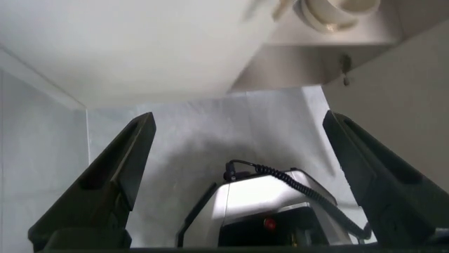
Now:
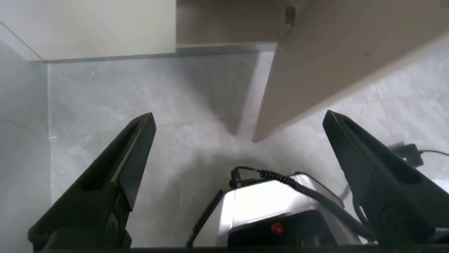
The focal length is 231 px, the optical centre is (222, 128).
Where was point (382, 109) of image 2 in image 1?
hidden
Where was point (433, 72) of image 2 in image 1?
out of view
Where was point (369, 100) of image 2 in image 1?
hidden
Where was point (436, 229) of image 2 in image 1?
on the gripper
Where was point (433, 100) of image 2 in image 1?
out of view
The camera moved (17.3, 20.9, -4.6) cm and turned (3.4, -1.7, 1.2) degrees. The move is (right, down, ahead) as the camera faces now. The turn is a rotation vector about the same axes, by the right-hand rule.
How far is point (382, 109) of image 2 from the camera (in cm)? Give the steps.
In image 1: hidden, so can't triangulate
Estimated depth ≈ 100.3 cm
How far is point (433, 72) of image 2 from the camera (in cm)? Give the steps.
In image 1: out of view, so can't triangulate
Estimated depth ≈ 111.4 cm
